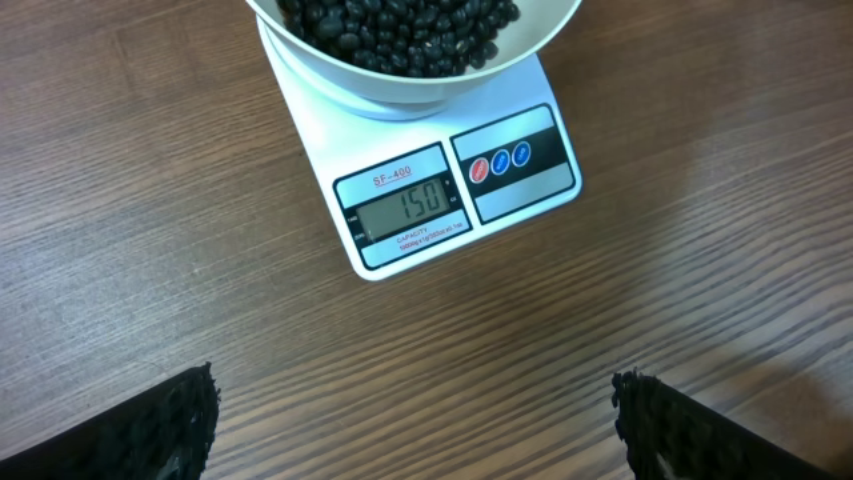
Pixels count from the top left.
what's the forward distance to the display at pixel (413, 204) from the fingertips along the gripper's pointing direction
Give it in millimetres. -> 164 mm.
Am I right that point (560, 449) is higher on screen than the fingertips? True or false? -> False.
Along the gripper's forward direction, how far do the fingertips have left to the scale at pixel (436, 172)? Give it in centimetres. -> 17.4 cm.
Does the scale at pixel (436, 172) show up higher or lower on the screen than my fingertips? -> Higher.
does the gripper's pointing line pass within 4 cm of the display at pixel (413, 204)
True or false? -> True.
